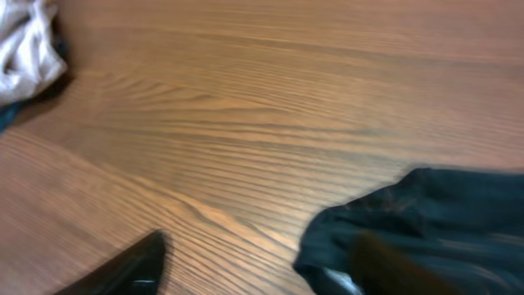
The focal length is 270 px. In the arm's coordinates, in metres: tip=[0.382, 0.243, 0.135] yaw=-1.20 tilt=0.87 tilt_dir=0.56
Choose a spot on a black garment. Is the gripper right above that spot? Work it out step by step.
Black garment: at (446, 216)
Spot straight below the gripper: (297, 255)
Offset right in the image ≈ 0.111 m
Offset up in the image ≈ 0.024 m
Image right, in the arm's axes = (cos(yaw), sin(yaw)) = (cos(-1.20), sin(-1.20)) = (0.362, -0.932)
Image up, in the arm's axes = (-sin(yaw), cos(yaw)) = (0.932, 0.362)
Move = offset right × image right + offset up × image up = 0.111 × (0.362, -0.932) + 0.024 × (0.932, 0.362) = (0.063, -0.095) m
Goal = tip + move = (0.382, 0.243) + (0.063, -0.095) = (0.445, 0.148) m
Distance to move = √(0.063² + (-0.095)²) = 0.114 m
Lined up (within 0.02 m)? 0.114 ≥ 0.02, so no
